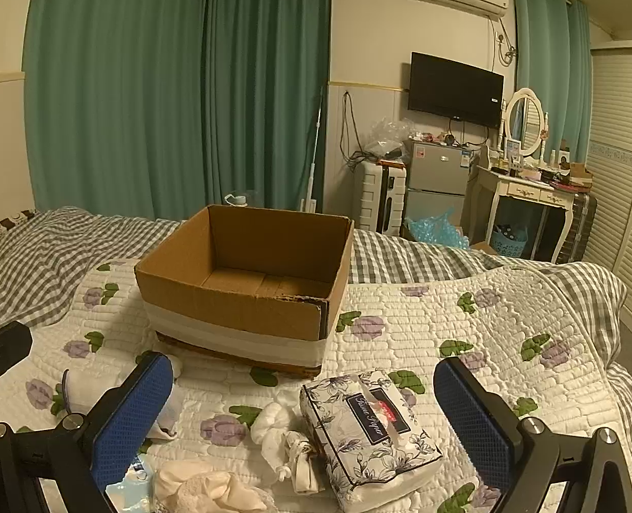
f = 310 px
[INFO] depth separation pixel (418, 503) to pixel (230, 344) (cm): 12
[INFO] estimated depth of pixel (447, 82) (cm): 181
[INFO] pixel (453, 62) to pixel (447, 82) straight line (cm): 17
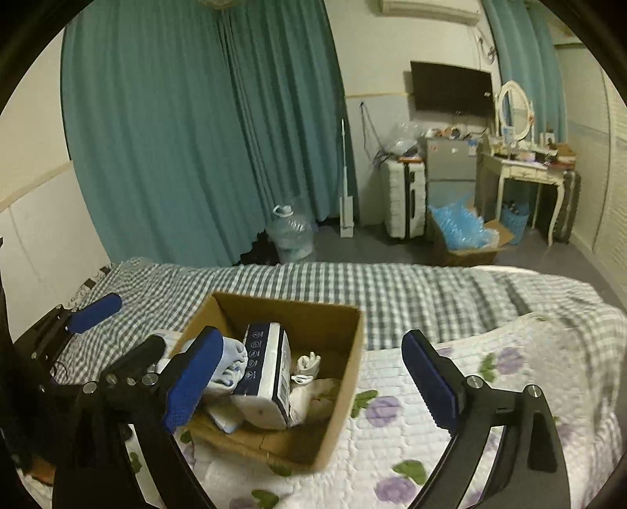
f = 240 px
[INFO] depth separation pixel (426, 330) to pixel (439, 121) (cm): 116
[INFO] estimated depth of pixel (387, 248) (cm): 178
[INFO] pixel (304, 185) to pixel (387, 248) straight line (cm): 94
